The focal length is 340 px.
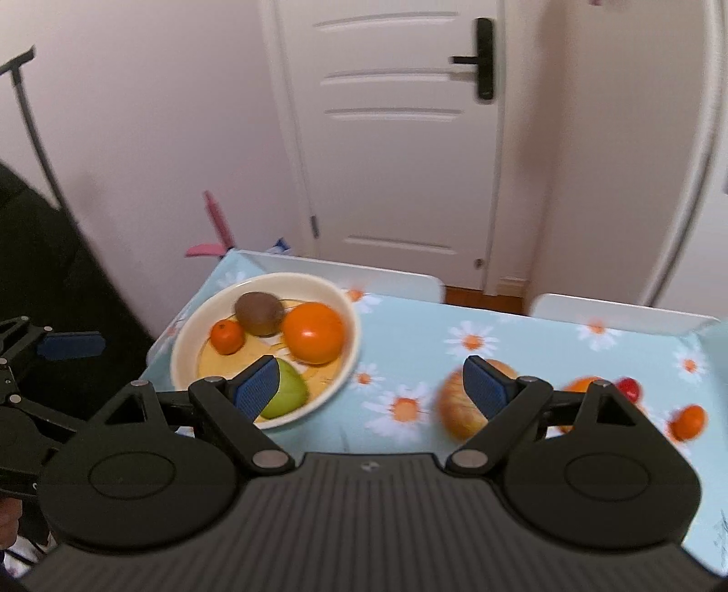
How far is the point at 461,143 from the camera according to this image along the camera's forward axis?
105.8 cm

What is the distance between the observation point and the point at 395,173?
3.988 ft

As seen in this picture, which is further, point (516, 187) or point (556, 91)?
point (516, 187)

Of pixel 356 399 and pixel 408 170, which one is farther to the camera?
pixel 408 170

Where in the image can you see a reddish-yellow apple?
[457, 407]

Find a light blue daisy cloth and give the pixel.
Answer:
(409, 332)

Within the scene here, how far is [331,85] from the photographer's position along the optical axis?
1057 mm

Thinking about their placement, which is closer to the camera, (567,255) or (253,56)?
(567,255)

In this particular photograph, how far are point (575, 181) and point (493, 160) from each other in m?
0.378

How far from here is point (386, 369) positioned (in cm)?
32.3

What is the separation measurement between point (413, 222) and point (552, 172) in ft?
1.891

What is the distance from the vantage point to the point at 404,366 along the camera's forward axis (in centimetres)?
32.3

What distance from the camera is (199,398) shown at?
77mm

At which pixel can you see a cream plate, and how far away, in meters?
(186, 345), 0.327 meters

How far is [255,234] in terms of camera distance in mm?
1208

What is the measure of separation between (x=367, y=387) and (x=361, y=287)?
0.425 ft

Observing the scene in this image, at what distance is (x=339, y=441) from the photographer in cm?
26.9

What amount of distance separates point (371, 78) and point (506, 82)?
448 mm

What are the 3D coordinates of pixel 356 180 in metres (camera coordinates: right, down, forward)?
(-0.048, -0.399, 1.284)

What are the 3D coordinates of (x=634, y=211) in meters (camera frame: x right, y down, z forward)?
(0.406, -0.109, 0.393)
